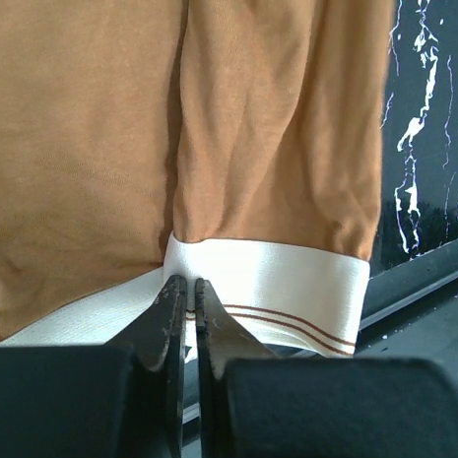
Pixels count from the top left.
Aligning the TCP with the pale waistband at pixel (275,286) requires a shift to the right.
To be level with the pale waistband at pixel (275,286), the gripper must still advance one centimetre.
